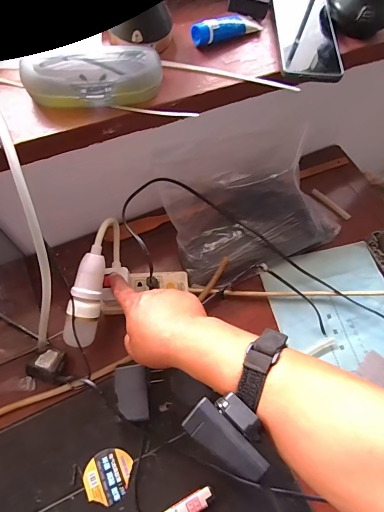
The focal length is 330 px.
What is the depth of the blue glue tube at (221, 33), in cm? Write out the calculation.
Endpoints: (191, 39), (257, 22)
Actual size ≈ 8.8 cm
Size in the image = sqrt((257 - 191)^2 + (39 - 22)^2) = 68 px
Distance from the camera = focal length * actual size / size in the image = 330 * 8.8 / 68 = 42.7 cm
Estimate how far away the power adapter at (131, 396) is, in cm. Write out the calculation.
Endpoints: (129, 365), (133, 422)
Actual size ≈ 7.4 cm
Size in the image = sqrt((133 - 129)^2 + (422 - 365)^2) = 57 px
Distance from the camera = focal length * actual size / size in the image = 330 * 7.4 / 57 = 42.8 cm
